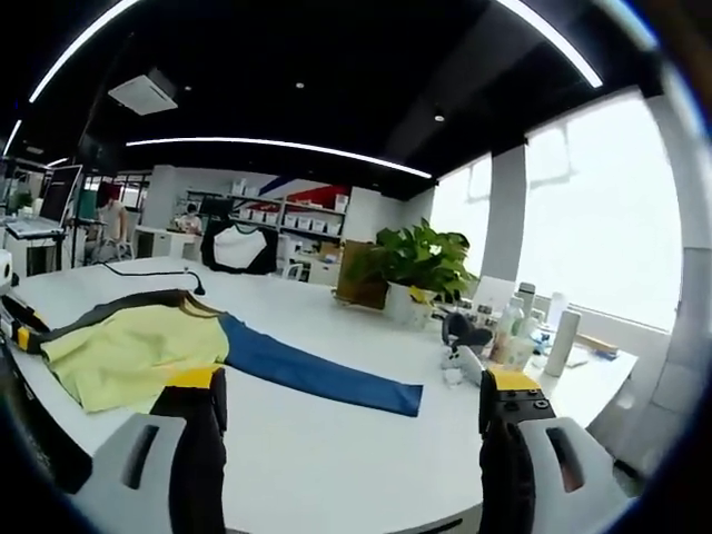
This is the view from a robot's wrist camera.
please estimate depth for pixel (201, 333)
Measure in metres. 0.36
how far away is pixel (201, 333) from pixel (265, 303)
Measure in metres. 0.33
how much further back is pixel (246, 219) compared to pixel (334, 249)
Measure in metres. 1.72
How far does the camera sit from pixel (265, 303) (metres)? 0.69
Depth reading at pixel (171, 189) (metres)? 4.71
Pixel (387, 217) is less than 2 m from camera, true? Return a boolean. false
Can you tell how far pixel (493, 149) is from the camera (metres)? 2.44
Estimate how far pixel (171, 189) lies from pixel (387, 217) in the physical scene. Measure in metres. 5.87
